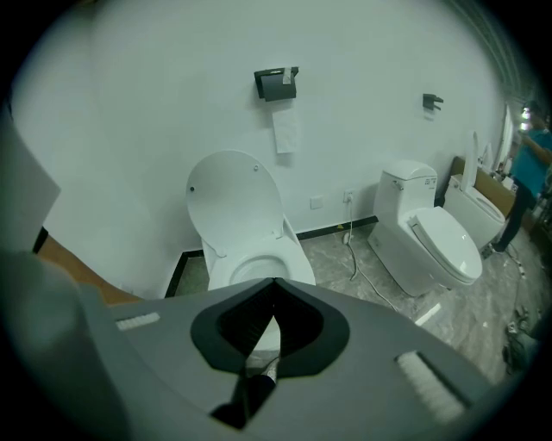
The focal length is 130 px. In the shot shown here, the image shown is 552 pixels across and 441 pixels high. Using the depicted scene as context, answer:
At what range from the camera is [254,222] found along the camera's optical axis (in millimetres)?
546

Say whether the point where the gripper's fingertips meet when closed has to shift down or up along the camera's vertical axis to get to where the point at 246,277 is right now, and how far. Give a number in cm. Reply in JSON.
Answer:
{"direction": "down", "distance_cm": 23.0}

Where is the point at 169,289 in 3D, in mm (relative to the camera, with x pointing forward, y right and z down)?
(801, -859, 587)

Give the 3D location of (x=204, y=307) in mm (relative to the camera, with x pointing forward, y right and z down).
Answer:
(53, -36, 46)

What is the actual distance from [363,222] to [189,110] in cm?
142.2

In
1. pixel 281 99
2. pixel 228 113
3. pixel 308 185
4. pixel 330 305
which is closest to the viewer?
pixel 330 305

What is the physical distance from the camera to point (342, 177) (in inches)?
29.55

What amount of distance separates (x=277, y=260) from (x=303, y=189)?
1.526 ft

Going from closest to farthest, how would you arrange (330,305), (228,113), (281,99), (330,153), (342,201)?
(330,305)
(281,99)
(228,113)
(330,153)
(342,201)

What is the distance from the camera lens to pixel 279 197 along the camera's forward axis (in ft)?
1.691

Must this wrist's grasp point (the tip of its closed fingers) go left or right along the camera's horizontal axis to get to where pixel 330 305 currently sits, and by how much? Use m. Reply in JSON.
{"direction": "right", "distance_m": 0.037}

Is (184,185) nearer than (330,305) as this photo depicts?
No

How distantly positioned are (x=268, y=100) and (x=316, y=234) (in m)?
0.943

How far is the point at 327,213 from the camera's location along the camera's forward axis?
0.921m

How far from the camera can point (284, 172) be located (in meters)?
0.713

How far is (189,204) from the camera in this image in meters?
0.436

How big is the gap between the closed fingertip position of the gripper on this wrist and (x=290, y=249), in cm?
44.2

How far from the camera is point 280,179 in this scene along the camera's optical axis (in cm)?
73.7

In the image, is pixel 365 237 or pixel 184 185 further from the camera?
pixel 365 237

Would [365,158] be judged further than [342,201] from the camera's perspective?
No

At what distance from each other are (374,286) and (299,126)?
1018 millimetres

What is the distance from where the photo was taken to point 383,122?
532 millimetres

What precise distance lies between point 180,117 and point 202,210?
51.0cm

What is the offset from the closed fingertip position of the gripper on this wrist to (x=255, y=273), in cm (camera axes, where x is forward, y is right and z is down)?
(47.3, -8.7, 21.0)

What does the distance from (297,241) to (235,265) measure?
0.946 ft

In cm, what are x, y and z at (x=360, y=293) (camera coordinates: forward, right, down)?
(64.0, 51.3, 45.8)

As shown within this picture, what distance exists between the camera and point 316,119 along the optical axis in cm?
54.3
